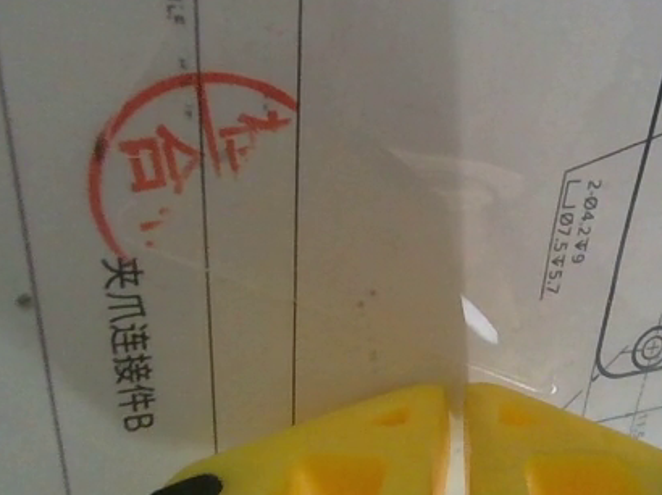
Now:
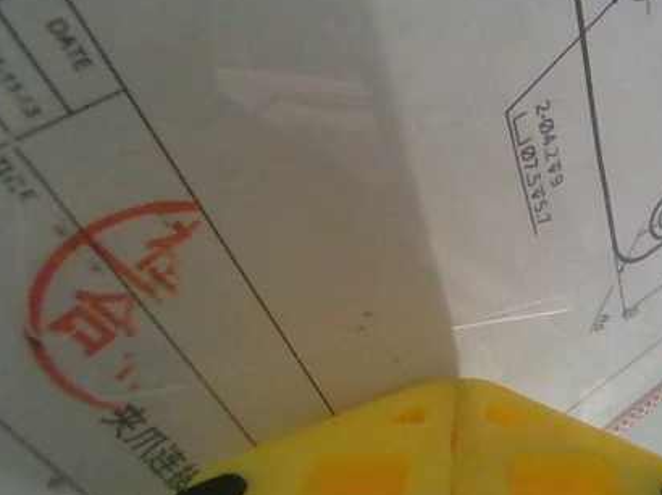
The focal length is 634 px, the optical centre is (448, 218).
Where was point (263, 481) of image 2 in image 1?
on the gripper
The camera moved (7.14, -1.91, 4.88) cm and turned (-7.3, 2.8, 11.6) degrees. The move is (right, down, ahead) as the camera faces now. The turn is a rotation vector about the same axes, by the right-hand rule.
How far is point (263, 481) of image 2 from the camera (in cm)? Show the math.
In image 1: it moves with the camera, so can't triangulate
Estimated depth: about 6.3 cm
